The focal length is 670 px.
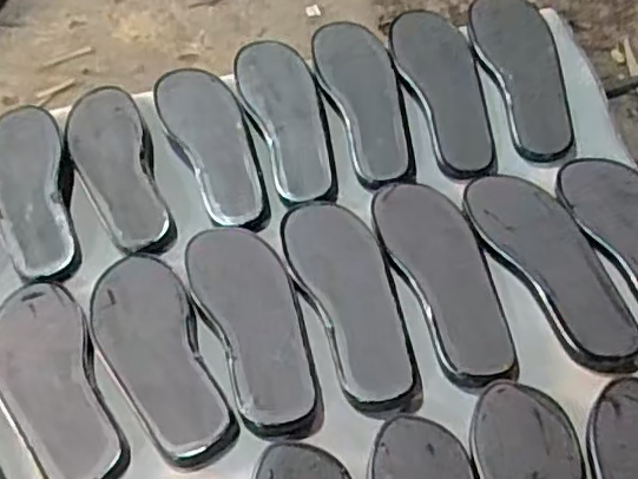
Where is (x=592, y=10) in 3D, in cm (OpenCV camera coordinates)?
(41.6, -34.8, 101.7)

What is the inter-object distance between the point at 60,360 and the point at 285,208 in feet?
0.968

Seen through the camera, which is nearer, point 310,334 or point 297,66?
point 310,334

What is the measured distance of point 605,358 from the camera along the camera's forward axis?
630 millimetres

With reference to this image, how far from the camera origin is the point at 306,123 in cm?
82.0

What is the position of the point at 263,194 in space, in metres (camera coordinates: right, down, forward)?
(-0.066, -0.054, 0.801)

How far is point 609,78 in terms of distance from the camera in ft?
3.031

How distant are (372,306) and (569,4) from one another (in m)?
0.659

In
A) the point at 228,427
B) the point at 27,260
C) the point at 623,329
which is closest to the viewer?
the point at 228,427

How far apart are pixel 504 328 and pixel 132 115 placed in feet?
1.685

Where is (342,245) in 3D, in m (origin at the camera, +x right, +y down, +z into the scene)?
(0.025, 0.007, 0.699)

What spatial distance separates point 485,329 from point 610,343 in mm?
115

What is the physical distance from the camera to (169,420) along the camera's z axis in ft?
1.938

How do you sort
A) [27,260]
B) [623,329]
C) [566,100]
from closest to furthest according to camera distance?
[623,329] < [27,260] < [566,100]

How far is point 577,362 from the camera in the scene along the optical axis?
2.077 ft

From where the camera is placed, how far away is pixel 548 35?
0.861m

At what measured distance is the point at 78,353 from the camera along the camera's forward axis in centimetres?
65.3

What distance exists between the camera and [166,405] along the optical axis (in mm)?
602

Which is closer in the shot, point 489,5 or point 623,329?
point 623,329

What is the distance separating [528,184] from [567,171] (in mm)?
51

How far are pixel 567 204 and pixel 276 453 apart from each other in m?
0.431

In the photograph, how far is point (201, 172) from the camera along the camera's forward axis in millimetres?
788
